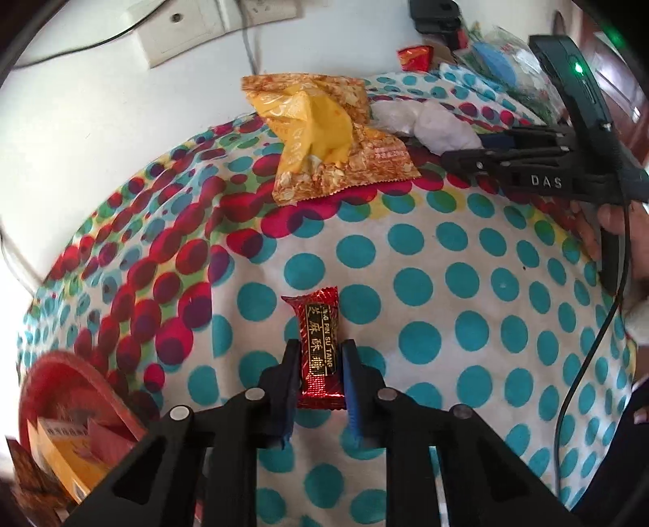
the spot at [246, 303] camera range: 13.9 cm
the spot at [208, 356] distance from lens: 13.2 cm
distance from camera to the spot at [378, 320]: 13.3 cm
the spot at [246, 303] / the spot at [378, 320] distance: 7.5 cm
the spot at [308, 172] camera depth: 15.8 cm
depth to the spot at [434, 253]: 14.8 cm
